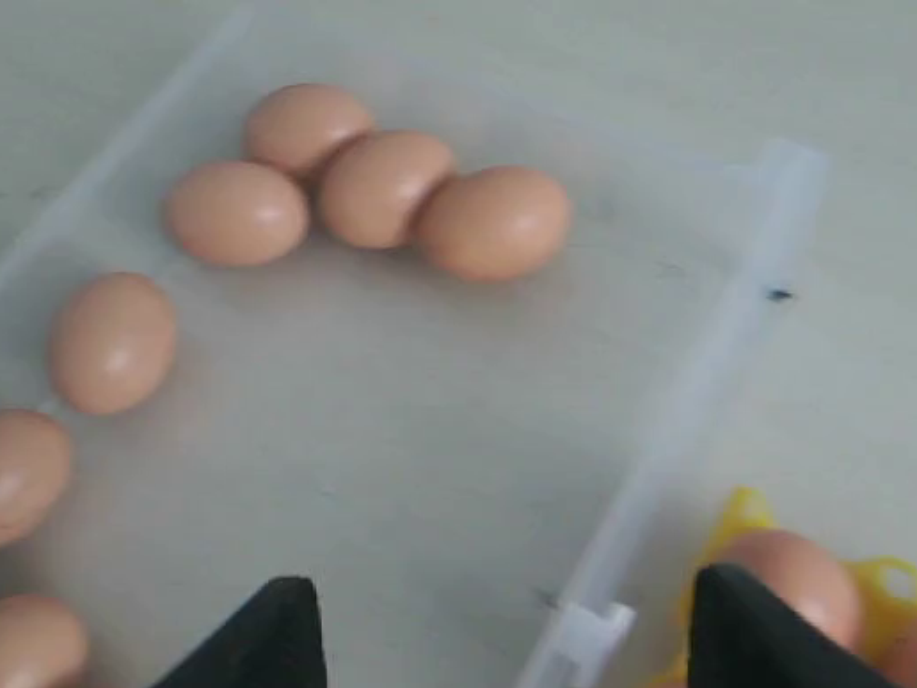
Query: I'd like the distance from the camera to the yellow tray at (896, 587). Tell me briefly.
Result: Close to 250 mm.
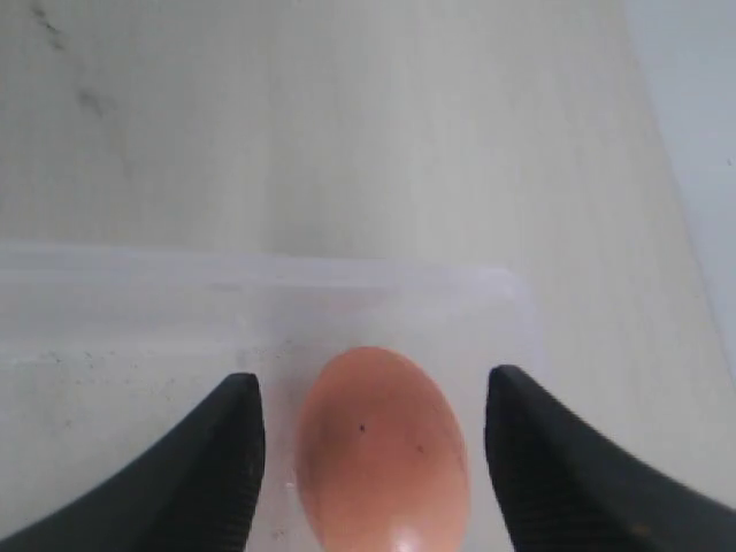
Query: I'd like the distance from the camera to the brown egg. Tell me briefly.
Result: Close to 126 mm.
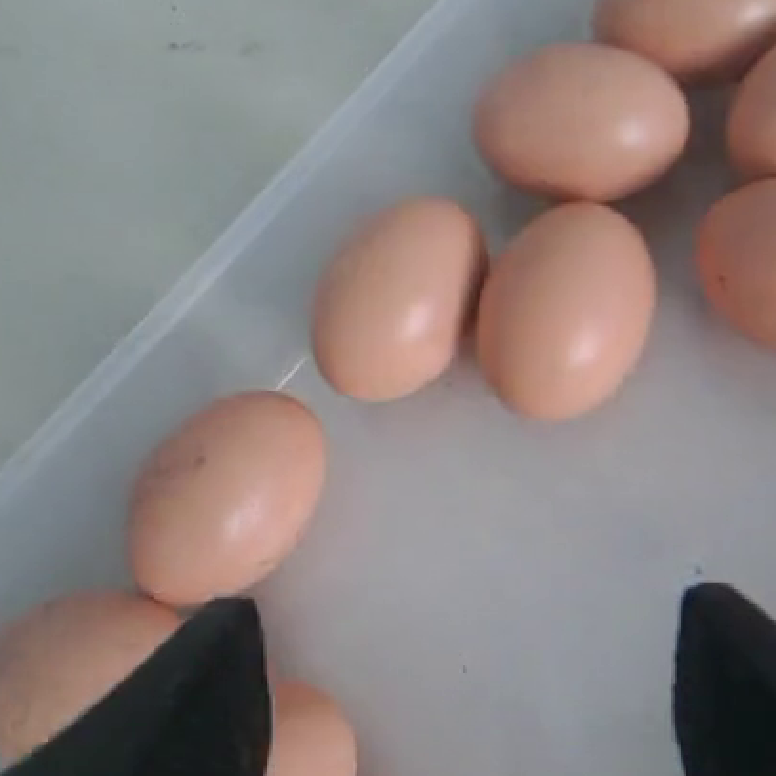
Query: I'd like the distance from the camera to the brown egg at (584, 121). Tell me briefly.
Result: Close to 242 mm.
